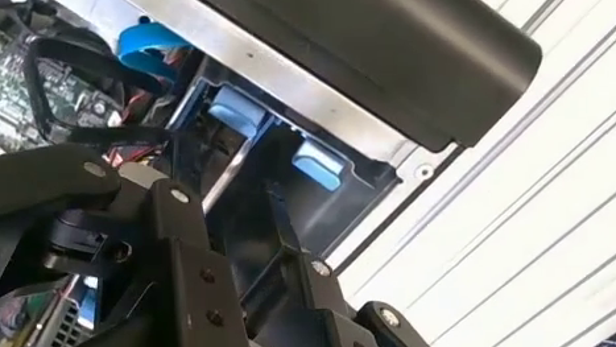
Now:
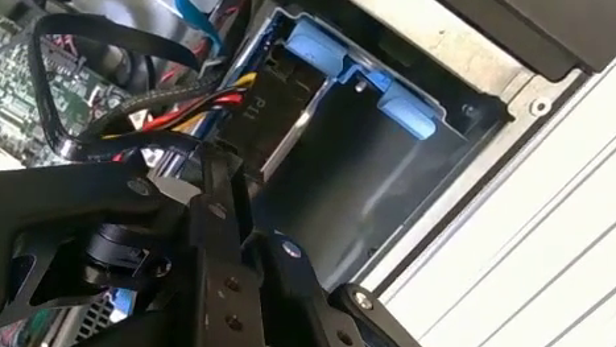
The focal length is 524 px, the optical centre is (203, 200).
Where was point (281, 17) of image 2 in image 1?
[206, 84]
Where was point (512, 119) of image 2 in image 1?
[401, 181]
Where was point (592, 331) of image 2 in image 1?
[555, 320]
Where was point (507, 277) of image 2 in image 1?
[473, 269]
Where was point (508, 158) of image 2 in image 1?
[399, 212]
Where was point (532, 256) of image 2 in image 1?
[497, 251]
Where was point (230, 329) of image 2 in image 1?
on the gripper
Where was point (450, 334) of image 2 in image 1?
[419, 318]
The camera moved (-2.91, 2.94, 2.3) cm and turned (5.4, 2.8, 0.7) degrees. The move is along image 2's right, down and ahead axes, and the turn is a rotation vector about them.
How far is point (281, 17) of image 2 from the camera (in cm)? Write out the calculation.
Match in image 1: (206, 84)
Lens distortion: small
Corrected for the turn = (206, 84) rotated by (-5.4, -2.8, -0.7) degrees = (179, 135)
Parallax in y = 135 - 17 = 118 px
Pixels from centre = 135 - 200 = -65 px
Depth = (focal length · move down - pixels from centre · move ahead) / parallax = (524 · 2.94 - (-65) · 2.3) / 118 = (1540.56 - (-149.5)) / 118 = 1690.06 / 118 = 14.3 cm
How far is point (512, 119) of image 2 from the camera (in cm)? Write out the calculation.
Match in image 1: (401, 181)
Lens distortion: small
Corrected for the turn = (401, 181) rotated by (-5.4, -2.8, -0.7) degrees = (372, 228)
Parallax in x = 372 - 512 = -140 px
Pixels from centre = 372 - 203 = 169 px
Depth = (focal length · move right - pixels from centre · move ahead) / parallax = (524 · (-2.91) - 169 · 2.3) / (-140) = (-1524.84 - 388.7) / (-140) = -1913.54 / (-140) = 13.7 cm
